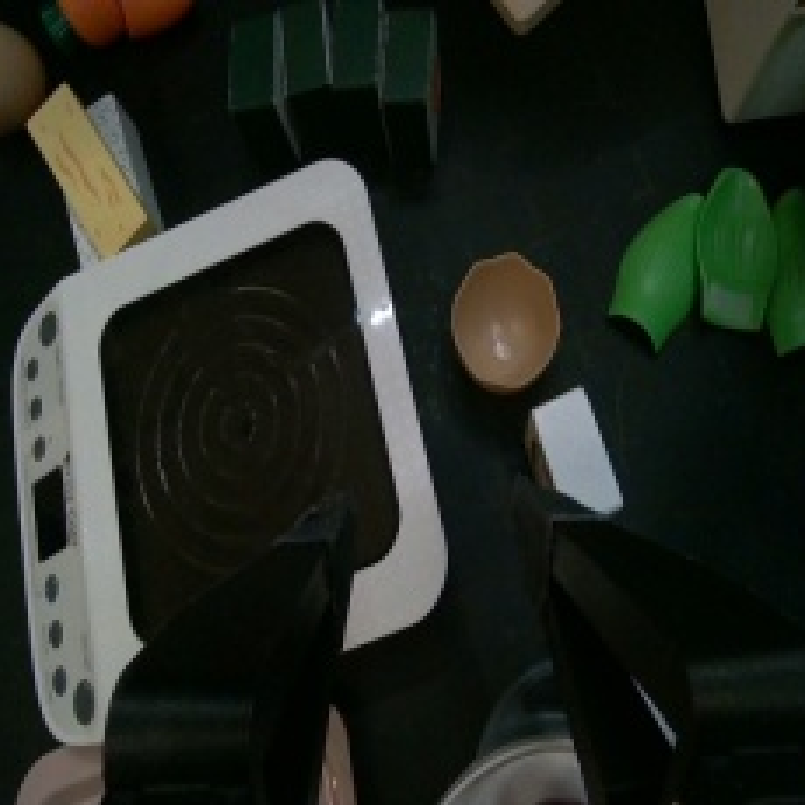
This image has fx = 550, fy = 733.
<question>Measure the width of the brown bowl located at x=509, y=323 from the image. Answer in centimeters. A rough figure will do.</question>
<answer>4 cm.</answer>
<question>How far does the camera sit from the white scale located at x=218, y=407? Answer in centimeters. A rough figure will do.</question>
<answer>23 cm.</answer>
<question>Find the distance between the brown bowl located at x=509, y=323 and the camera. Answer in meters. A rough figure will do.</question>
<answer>0.23 m.</answer>
